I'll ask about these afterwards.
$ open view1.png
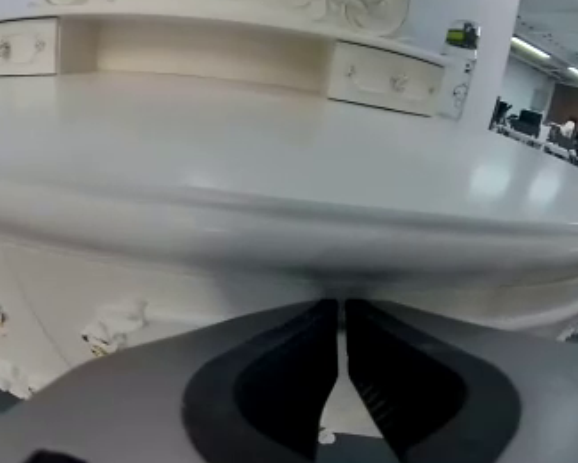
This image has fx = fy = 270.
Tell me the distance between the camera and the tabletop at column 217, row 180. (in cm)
9.0 cm
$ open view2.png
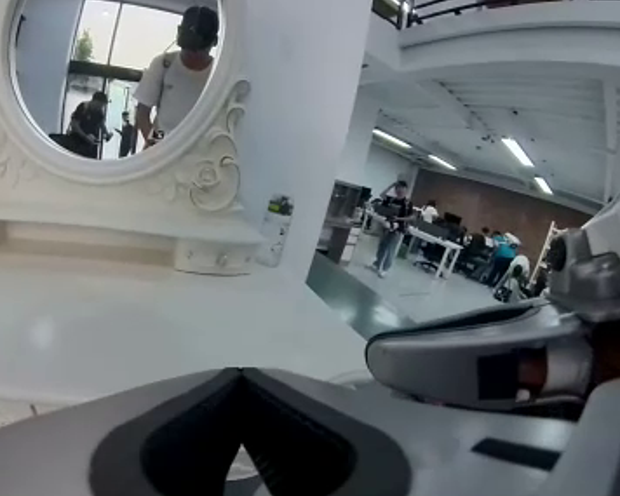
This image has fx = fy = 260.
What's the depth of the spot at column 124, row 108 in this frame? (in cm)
41.9 cm
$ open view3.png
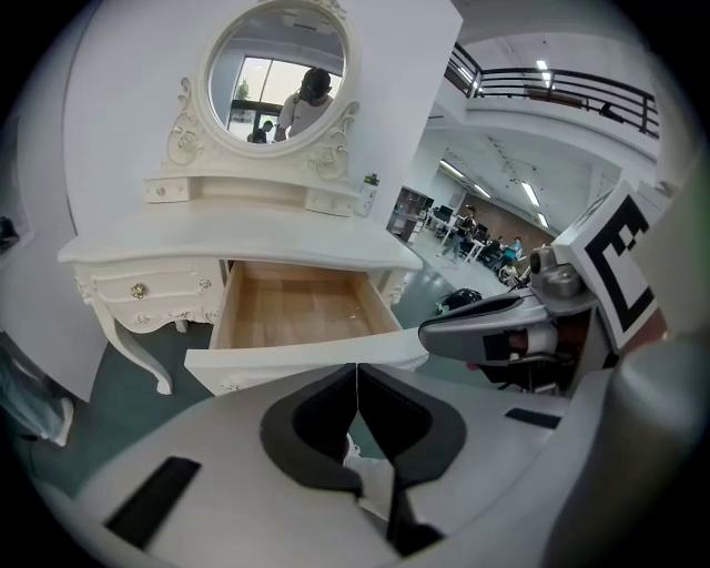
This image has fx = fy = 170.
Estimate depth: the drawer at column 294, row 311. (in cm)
35.7 cm
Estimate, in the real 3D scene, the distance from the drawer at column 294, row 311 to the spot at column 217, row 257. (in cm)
18.9 cm
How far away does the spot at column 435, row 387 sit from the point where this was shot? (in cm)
6.3 cm
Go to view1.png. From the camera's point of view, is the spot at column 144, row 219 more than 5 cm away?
Yes
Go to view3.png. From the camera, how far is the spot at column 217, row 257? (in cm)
25.3 cm
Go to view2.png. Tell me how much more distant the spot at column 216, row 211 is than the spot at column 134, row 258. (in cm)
11.5 cm
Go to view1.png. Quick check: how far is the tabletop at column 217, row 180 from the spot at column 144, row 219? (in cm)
2.7 cm
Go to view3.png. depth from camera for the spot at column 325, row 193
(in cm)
49.9 cm
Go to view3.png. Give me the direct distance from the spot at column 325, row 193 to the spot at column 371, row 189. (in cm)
20.1 cm
